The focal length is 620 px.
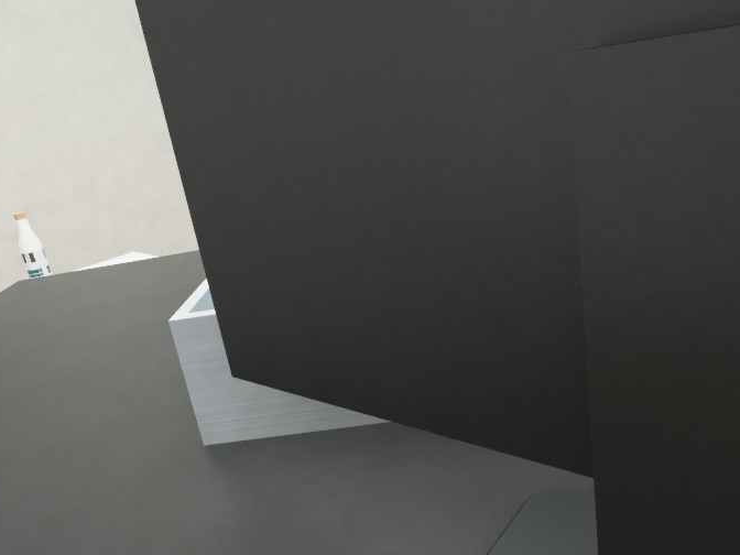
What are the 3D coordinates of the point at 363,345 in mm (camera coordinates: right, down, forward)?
(-3, 38, 350)

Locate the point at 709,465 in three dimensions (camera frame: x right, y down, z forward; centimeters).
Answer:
(12.0, 6.6, 21.8)

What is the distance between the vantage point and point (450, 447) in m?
0.483

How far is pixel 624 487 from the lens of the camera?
0.798 feet

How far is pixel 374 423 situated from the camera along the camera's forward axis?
0.534 m

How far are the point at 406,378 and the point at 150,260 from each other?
41.03 inches

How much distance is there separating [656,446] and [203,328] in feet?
1.226

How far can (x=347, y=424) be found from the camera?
1.757 feet

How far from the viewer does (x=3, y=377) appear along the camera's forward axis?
78.1 centimetres

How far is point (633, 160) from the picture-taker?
199 mm

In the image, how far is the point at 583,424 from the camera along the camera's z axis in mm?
277

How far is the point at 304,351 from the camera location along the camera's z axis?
38.6cm

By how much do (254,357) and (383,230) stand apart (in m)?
0.161

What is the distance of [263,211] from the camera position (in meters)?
0.365

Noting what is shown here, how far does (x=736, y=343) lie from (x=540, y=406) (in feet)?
0.345

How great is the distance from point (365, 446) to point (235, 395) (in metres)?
0.120

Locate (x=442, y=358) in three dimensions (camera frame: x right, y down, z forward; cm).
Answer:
(3.7, 4.1, 31.6)

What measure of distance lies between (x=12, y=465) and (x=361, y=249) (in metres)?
0.446
